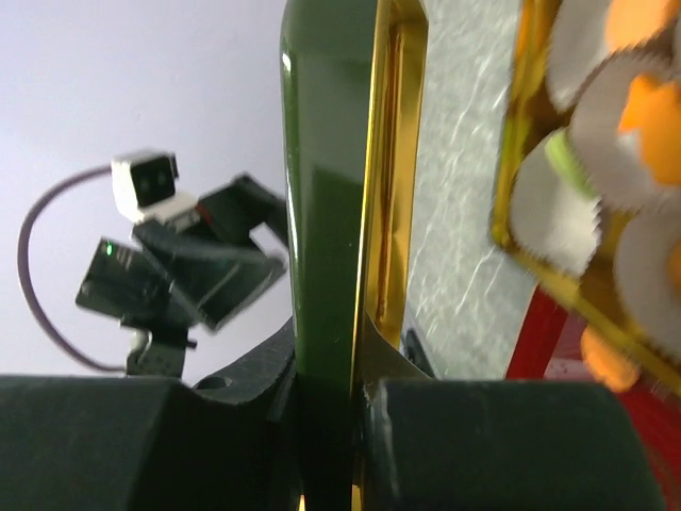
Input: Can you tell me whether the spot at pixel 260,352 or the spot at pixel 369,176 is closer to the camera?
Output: the spot at pixel 369,176
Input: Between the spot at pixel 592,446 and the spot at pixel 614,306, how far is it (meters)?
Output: 0.228 m
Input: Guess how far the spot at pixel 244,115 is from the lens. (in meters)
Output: 0.667 m
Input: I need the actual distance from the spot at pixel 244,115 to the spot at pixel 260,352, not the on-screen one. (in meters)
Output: 0.640 m
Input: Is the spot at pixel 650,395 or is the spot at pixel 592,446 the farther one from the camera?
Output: the spot at pixel 650,395
